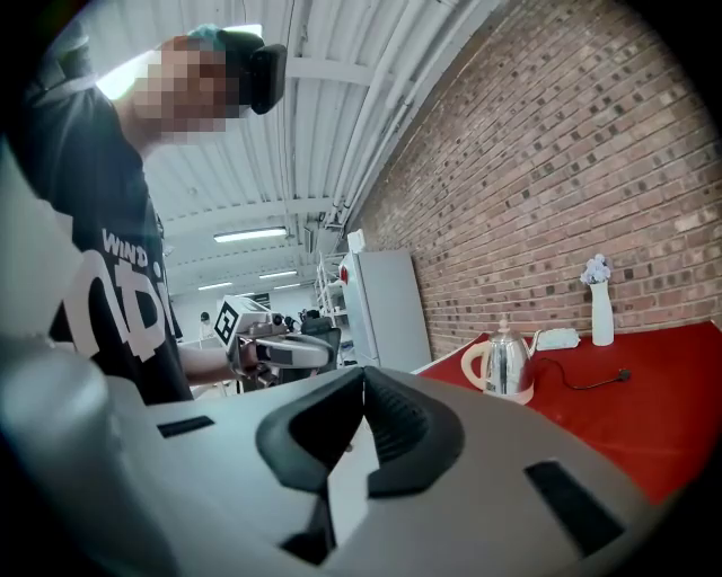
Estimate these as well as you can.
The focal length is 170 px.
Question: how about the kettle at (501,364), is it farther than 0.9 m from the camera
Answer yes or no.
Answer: No

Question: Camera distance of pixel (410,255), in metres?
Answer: 1.52 m

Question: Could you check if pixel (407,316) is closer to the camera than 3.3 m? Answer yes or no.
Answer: Yes

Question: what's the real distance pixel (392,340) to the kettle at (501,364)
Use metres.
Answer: 0.99 m

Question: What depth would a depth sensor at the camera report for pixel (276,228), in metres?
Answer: 2.64 m

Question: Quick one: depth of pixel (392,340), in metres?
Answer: 1.32 m

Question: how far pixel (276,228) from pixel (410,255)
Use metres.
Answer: 2.30 m

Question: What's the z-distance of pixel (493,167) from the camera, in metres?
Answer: 0.70 m

